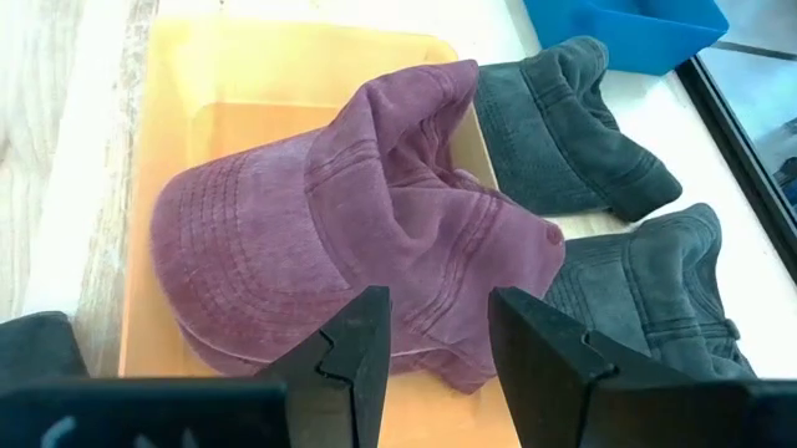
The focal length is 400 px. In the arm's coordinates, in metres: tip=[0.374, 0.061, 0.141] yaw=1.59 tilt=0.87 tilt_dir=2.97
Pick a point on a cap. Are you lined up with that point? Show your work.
Cap: at (360, 237)
Spot straight below the gripper: (364, 374)
Gap right in the picture ≈ -0.015 m
Gap up in the picture ≈ 0.046 m
Picture right, in the arm's axes = (cos(yaw), sin(yaw)) = (cos(1.59), sin(1.59)) = (-0.019, 1.000)
Picture up, in the arm's axes = (-sin(yaw), cos(yaw)) = (-1.000, -0.019)
Move = gap right * picture right + gap up * picture up = -0.015 * (-0.019, 1.000) + 0.046 * (-1.000, -0.019) = (-0.046, -0.016) m
Target = tip + move = (0.374, 0.061) + (-0.046, -0.016) = (0.328, 0.045) m
Length of the move = sqrt((-0.046)^2 + (-0.016)^2) = 0.049 m
Lined up (within 0.02 m)? 0.049 >= 0.02, so no
